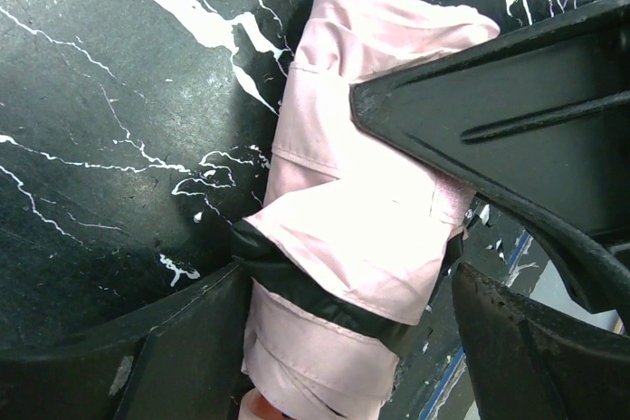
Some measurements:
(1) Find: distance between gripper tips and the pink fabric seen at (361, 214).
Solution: 4.1 cm
